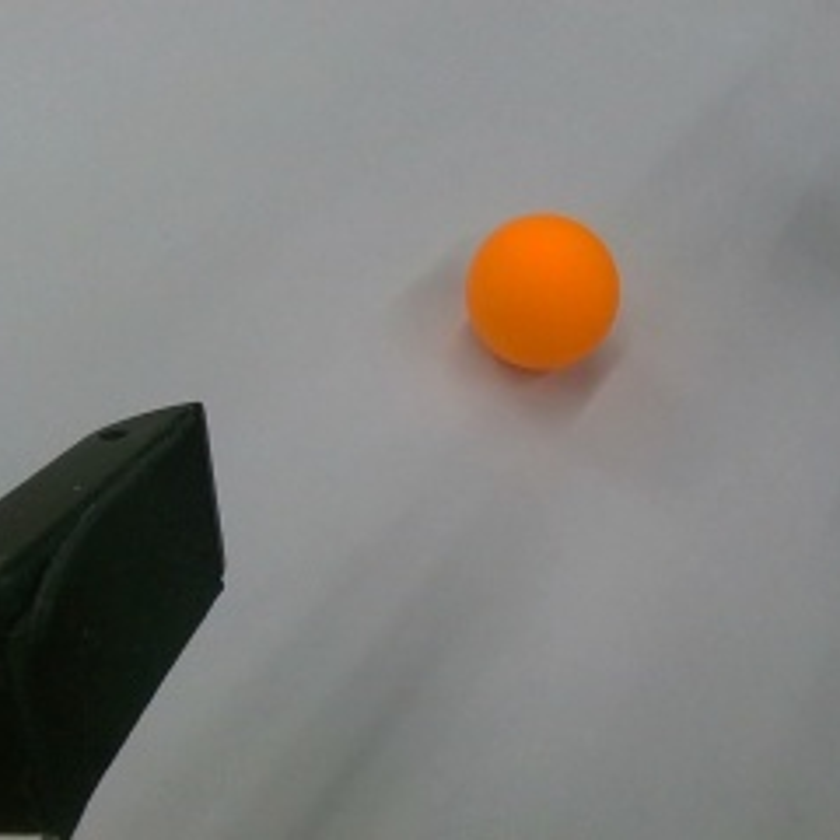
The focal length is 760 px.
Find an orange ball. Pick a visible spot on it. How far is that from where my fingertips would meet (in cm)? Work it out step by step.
Where the fingertips would meet: at (576, 463), depth: about 11.2 cm
Orange ball: at (540, 278), depth: about 18.4 cm
Forward = object depth - fingertip depth = 18.4 - 11.2 = 7.2 cm
Right of the fingertips: about -0.2 cm
Down from the fingertips: about -4.1 cm
Straight-line distance = sqrt(forward^2 + right^2 + down^2) = sqrt(7.2^2 + (-0.2)^2 + (-4.1)^2) = 8.3 cm
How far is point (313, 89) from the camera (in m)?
0.26
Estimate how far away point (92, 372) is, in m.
0.19
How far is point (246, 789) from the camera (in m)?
0.15
